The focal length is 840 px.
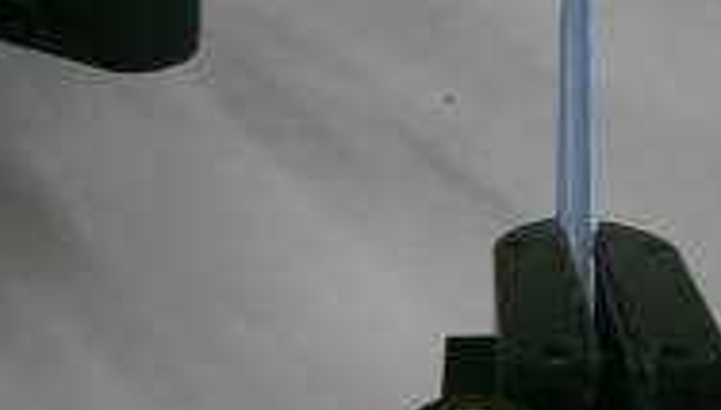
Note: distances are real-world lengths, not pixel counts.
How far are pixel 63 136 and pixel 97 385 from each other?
89 mm

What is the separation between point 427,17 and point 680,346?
0.601ft

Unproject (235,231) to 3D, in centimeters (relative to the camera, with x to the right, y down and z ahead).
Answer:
(-3.2, 0.7, 23.2)

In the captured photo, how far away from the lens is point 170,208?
24.6cm

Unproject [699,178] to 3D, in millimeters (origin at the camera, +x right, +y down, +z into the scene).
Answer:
(79, -6, 186)

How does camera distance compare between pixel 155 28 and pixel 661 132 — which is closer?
pixel 155 28

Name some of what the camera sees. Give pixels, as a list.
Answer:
- thin blue wire [573,70]

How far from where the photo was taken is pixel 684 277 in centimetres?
8.7

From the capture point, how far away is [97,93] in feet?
0.925

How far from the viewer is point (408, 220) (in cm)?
21.2

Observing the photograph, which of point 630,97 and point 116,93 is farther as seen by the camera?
point 116,93

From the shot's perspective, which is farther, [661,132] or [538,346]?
[661,132]

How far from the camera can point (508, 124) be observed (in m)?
0.214

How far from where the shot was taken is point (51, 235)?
25.8 centimetres

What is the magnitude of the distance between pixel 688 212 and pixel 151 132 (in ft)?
0.525

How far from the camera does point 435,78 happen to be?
9.11 inches

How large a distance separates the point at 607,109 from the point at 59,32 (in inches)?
5.13

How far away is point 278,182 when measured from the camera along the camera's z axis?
235 millimetres
